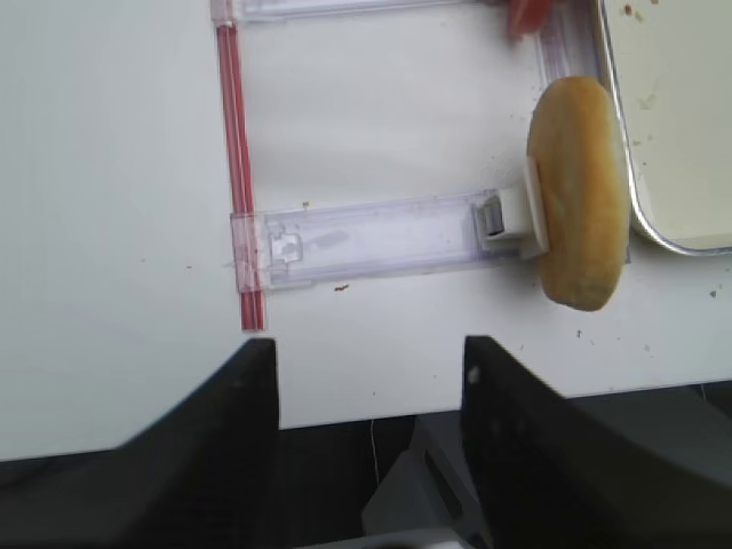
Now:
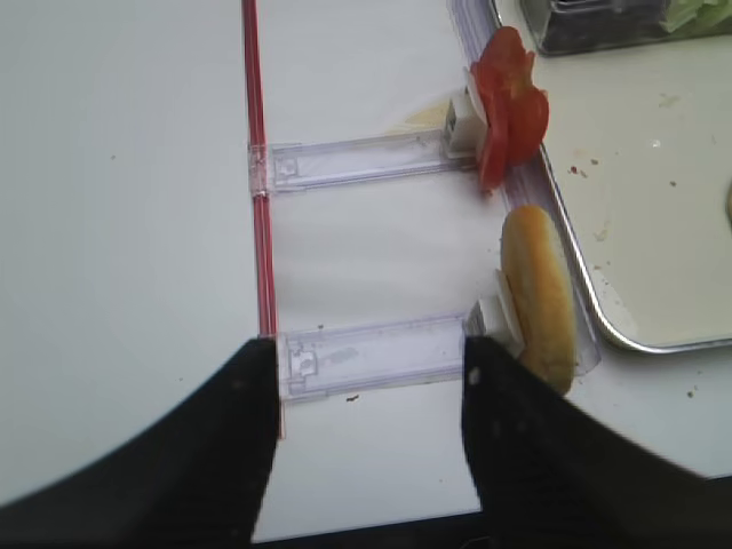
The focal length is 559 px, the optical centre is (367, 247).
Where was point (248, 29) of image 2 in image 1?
out of view
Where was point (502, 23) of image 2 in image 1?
out of view
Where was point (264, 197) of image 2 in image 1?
[231, 28]
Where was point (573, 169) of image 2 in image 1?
[627, 9]
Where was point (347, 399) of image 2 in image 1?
[335, 289]
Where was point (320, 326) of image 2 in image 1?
[305, 204]
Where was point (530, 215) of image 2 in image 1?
[587, 97]
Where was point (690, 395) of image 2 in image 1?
[713, 294]
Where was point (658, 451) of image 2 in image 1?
[667, 352]
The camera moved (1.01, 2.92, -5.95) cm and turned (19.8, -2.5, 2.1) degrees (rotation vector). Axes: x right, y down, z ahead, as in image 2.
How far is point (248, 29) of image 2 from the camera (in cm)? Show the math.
In image 1: out of view, so can't triangulate
Depth: about 44.3 cm
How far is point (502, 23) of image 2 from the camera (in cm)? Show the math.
In image 1: out of view, so can't triangulate
Depth: about 43.3 cm
